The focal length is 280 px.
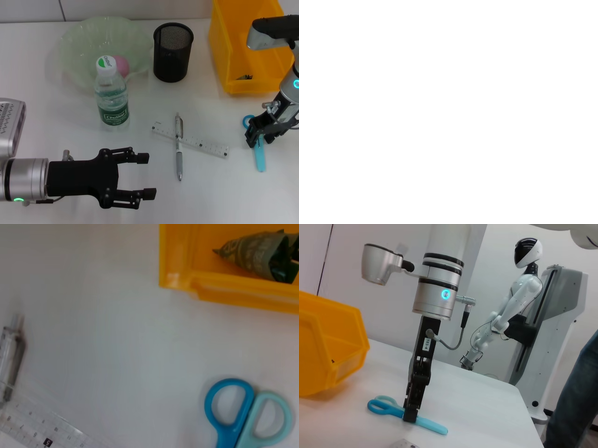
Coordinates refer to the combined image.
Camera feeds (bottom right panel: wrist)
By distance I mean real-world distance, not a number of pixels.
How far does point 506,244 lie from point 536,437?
2.105 meters

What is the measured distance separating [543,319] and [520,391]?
535mm

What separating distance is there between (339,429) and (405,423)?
93mm

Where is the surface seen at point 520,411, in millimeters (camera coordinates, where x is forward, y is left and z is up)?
(585, -153, -152)

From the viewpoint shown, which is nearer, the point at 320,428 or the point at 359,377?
the point at 320,428

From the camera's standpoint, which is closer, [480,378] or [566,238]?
[480,378]

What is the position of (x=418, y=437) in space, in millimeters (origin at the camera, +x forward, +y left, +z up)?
(381, 37, -134)

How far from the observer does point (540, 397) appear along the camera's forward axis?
2.015m

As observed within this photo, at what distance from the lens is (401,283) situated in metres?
0.788

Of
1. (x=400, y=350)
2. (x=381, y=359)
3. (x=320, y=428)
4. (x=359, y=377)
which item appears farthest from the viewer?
(x=400, y=350)

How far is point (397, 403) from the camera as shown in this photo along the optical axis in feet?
1.487

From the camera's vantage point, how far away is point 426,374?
0.377 meters

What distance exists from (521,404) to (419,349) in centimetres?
34.6

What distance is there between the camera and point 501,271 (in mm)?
2384

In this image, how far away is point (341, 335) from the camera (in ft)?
1.602

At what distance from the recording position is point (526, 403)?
203.8 cm

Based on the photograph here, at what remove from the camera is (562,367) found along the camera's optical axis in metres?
2.581
